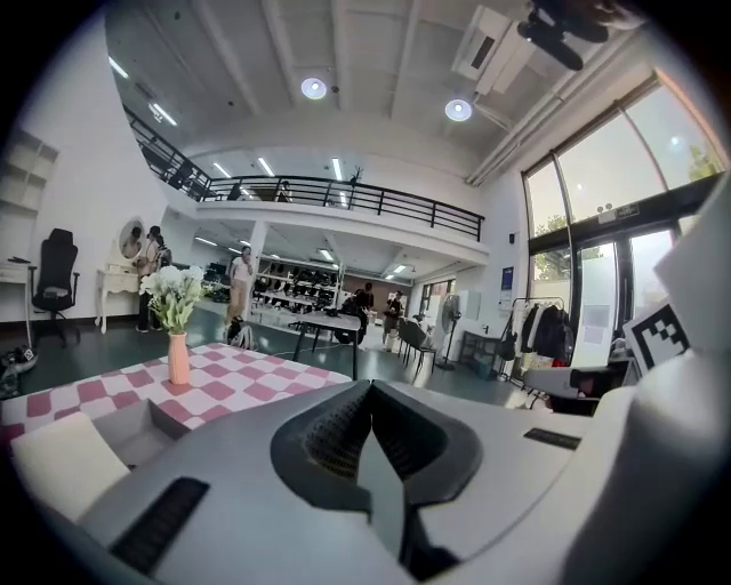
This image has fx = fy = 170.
- How much distance separates the camera from pixel 250,395?
A: 167 centimetres
B: 36 centimetres
C: 77 centimetres
D: 361 centimetres
- B: 36 centimetres
- Find how much deeper pixel 283,155 is than pixel 522,293 in this image.
A: 191 centimetres
B: 96 centimetres
- A: 191 centimetres
- Need to know if pixel 483,191 is further from the camera than pixel 355,326.
A: No
B: Yes
- B: Yes
- Pixel 487,379 nearer to the lens than pixel 221,187?
A: No
B: Yes
- B: Yes
- Compute the norm of the vector from pixel 487,379 to pixel 355,326.
A: 122 centimetres
B: 263 centimetres
- B: 263 centimetres
- What distance is there between pixel 483,191 and pixel 283,155?
A: 1012 centimetres
B: 1637 centimetres
C: 387 centimetres
D: 626 centimetres
- D: 626 centimetres
- Can you estimate how far pixel 522,293 is from pixel 250,395?
A: 184 centimetres
B: 815 centimetres
C: 1714 centimetres
D: 387 centimetres
- D: 387 centimetres
